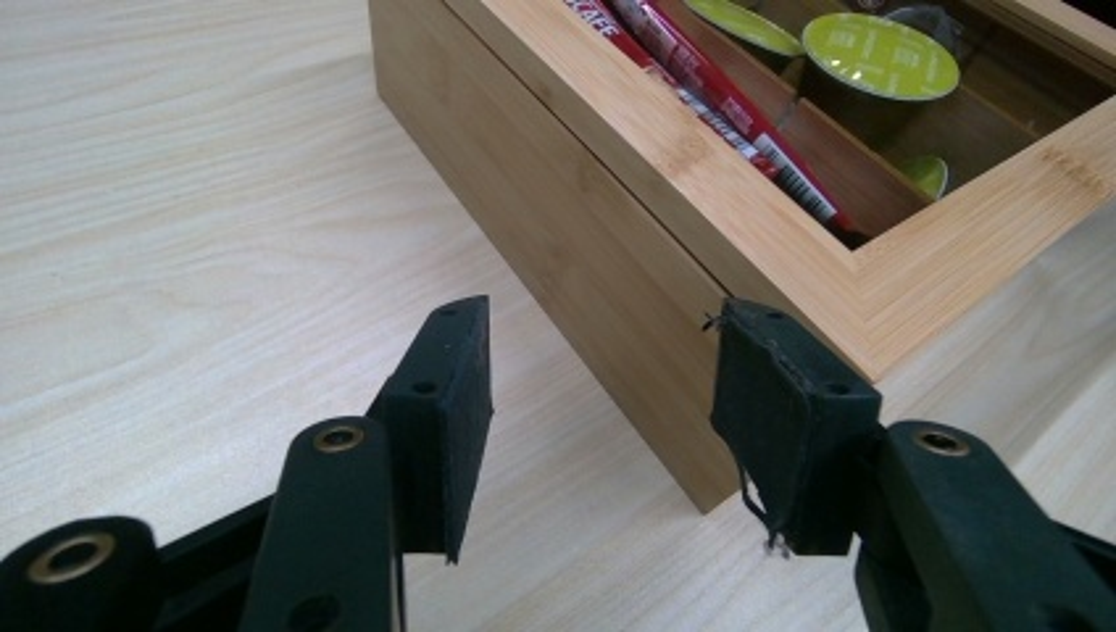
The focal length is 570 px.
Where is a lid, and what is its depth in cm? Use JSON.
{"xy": [880, 59], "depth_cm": 19.1}
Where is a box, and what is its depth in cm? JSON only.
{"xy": [638, 225], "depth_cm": 14.5}
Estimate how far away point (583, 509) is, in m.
0.171
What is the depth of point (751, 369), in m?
0.086
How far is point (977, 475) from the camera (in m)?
0.061
